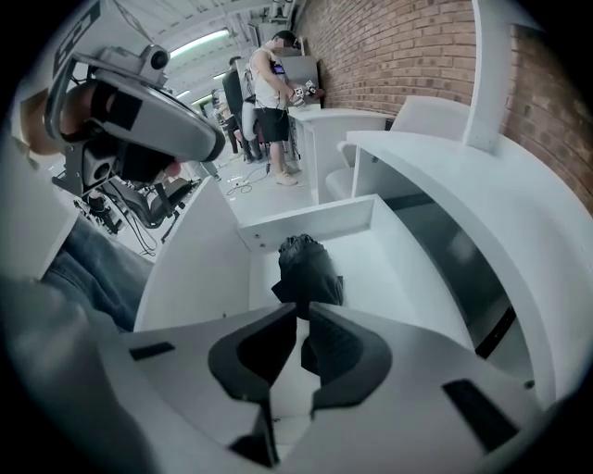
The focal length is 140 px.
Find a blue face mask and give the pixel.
I can't see the blue face mask here.
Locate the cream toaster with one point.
There isn't a cream toaster in this view.
